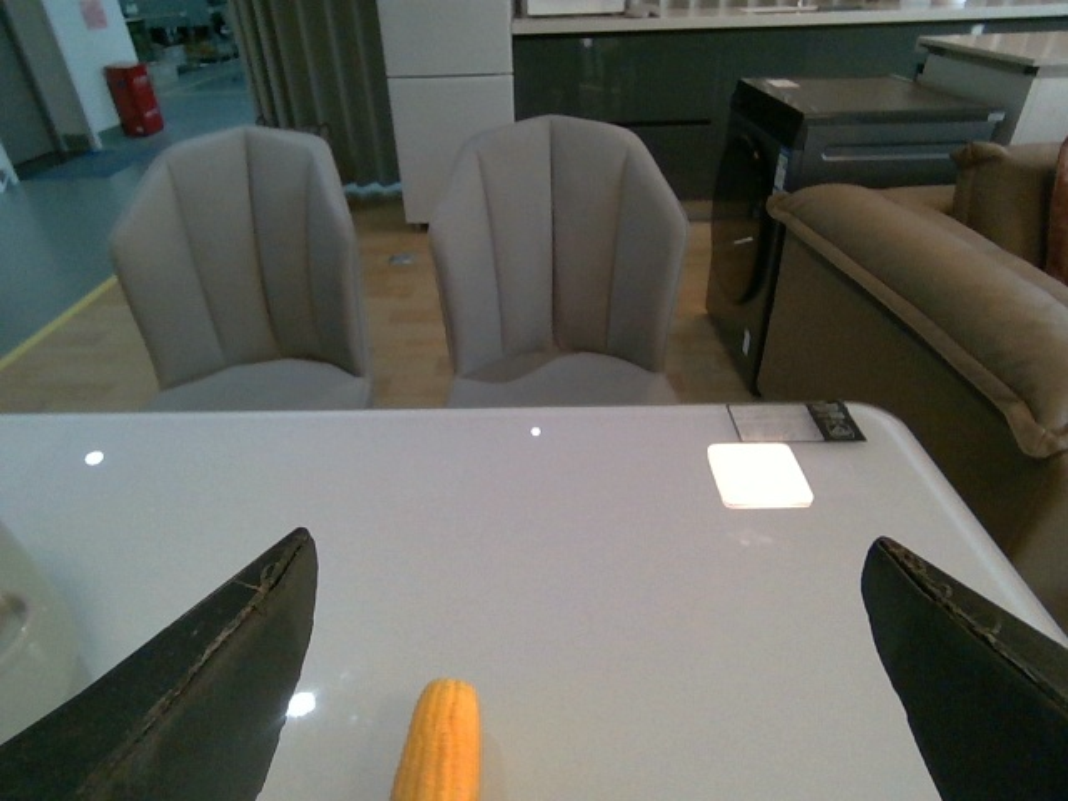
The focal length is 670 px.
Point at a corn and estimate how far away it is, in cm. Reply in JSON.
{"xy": [439, 768], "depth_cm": 35.8}
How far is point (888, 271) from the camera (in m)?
1.26
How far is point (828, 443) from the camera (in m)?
0.71
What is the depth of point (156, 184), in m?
1.15
